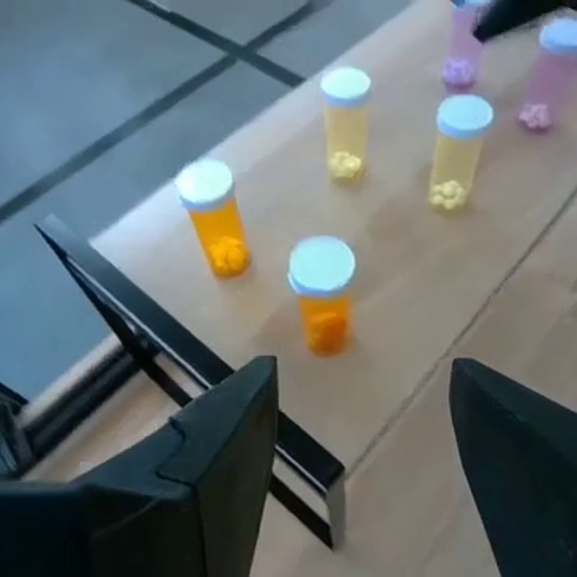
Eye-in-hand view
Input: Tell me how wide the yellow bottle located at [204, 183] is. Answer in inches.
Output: About 0.9 in
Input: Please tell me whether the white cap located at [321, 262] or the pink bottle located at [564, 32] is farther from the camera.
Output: The pink bottle
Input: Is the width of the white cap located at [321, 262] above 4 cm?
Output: No
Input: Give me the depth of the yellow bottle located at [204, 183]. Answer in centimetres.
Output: About 23.1 cm
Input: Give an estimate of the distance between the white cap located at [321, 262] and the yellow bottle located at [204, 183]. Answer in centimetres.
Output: About 6.9 cm
